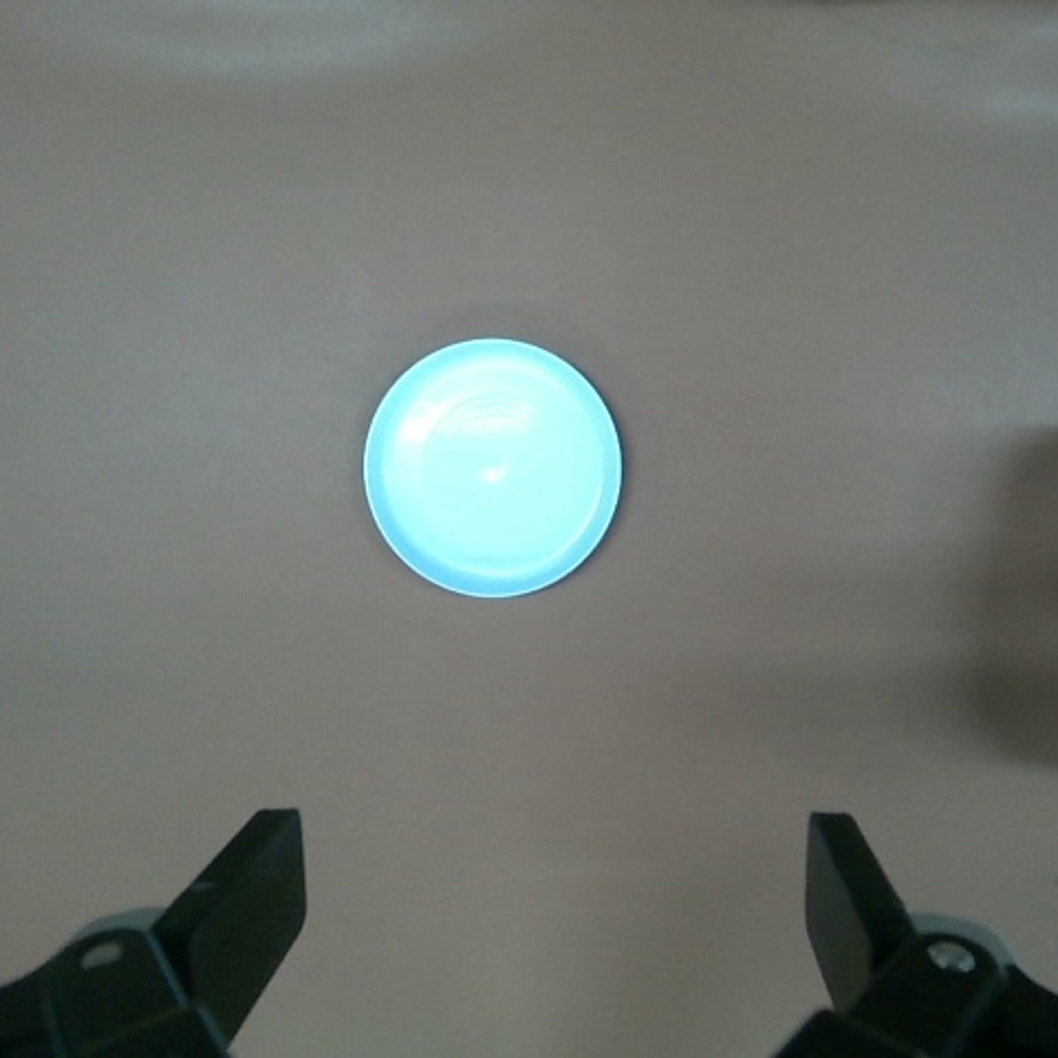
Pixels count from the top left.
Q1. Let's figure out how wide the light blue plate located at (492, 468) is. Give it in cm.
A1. about 18.4 centimeters

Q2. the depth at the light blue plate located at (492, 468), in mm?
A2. about 625 millimeters

